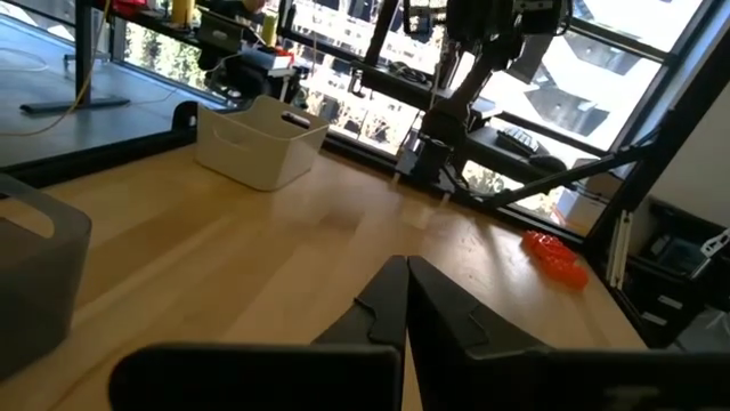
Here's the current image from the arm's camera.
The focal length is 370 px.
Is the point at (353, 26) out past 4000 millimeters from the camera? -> Nope.
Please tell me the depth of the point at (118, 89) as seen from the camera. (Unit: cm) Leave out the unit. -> 326
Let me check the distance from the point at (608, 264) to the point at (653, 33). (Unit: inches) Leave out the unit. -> 130
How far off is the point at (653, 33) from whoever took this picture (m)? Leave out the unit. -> 2.96
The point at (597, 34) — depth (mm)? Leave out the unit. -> 3085
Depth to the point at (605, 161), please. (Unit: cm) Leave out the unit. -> 68
